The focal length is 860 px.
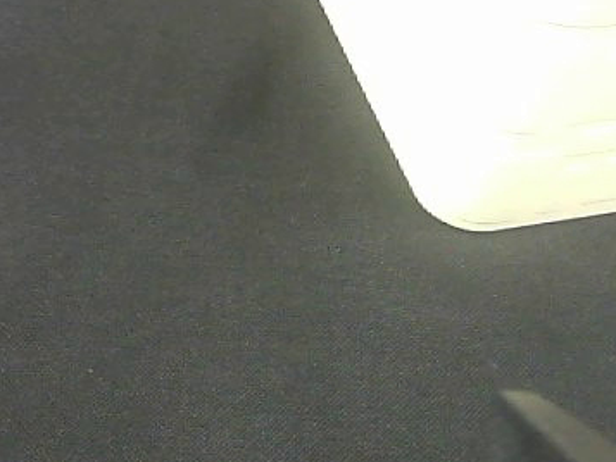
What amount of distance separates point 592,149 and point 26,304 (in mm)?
276

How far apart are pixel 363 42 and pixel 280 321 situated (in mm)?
176

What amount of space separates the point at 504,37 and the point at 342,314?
0.483 ft

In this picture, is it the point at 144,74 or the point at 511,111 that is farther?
the point at 144,74

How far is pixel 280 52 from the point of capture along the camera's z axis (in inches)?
21.11

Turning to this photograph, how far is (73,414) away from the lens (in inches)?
14.62

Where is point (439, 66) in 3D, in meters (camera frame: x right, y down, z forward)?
(0.059, -0.075, 0.404)

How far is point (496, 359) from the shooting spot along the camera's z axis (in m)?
0.417

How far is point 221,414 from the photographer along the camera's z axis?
380 mm

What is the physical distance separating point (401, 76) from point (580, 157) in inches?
3.76

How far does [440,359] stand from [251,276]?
0.099 meters

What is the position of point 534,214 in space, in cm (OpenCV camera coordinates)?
(11.4, -0.8, 45.6)

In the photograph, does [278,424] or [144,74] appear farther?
[144,74]

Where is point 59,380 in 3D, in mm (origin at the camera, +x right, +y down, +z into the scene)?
(-112, 67, 380)

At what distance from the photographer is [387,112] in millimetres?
482

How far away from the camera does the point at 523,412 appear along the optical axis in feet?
0.363

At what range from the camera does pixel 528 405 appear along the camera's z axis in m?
0.113

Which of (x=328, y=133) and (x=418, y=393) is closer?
(x=418, y=393)

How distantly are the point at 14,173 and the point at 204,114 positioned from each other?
11.3cm

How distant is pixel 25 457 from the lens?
356 millimetres

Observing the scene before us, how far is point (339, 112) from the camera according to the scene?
1.668 ft
